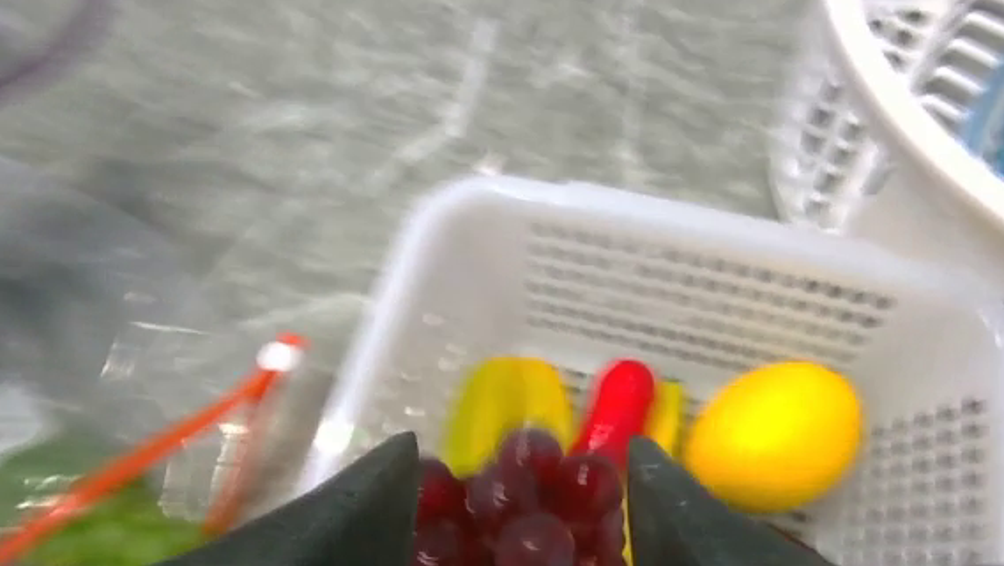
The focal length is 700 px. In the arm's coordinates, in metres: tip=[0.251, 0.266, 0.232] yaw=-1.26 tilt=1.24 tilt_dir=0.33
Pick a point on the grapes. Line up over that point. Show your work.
Grapes: pixel (534, 545)
Going straight down, the gripper lands at: (531, 483)
Error right in the picture: about 0.002 m
Error up in the picture: about -0.016 m
Picture right, in the arm's axes = (cos(yaw), sin(yaw)) = (cos(-1.26), sin(-1.26)) = (0.306, -0.952)
Picture up, in the arm's axes = (-sin(yaw), cos(yaw)) = (0.952, 0.306)
Move = error right * picture right + error up * picture up = 0.002 * (0.306, -0.952) + (-0.016) * (0.952, 0.306) = (-0.015, -0.007) m
New position = tip + move = (0.251, 0.266) + (-0.015, -0.007) = (0.236, 0.259) m
Distance to move = sqrt((-0.015)^2 + (-0.007)^2) = 0.017 m
Lined up before moving (within 0.02 m)? 0.017 < 0.02, so yes
